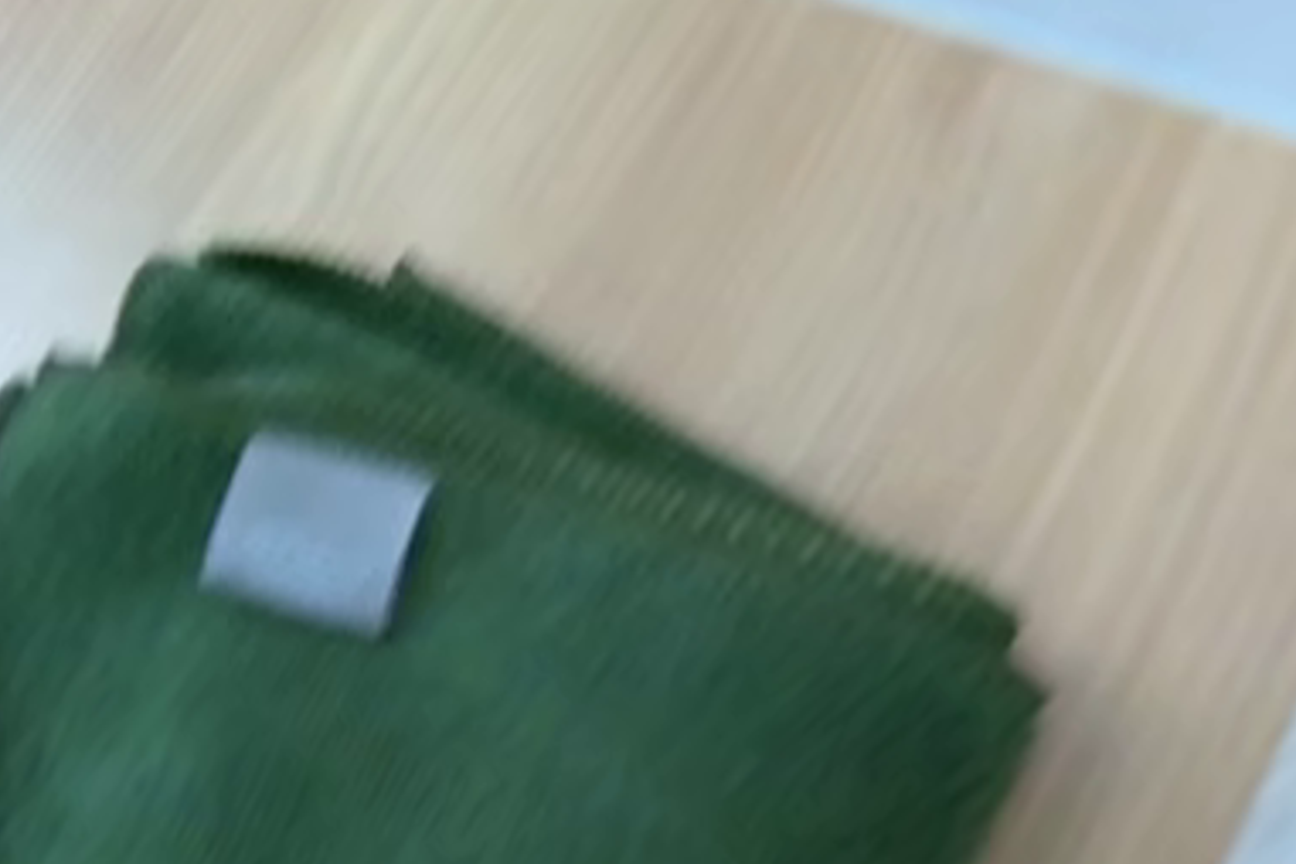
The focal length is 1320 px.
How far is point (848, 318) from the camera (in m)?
0.24
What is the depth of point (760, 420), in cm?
23.7
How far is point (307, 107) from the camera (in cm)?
28.3
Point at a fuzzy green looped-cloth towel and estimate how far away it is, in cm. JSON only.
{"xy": [141, 858], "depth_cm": 20.2}
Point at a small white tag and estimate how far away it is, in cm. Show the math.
Position in the image: (314, 525)
Endpoints: (289, 615), (341, 446)
Span in pixels = sqrt((341 - 289)^2 + (615 - 446)^2) = 177 px
Real span: about 2.8 cm
Distance = focal length * real span / span in pixels = 1320 * 2.8 / 177 = 20.9 cm
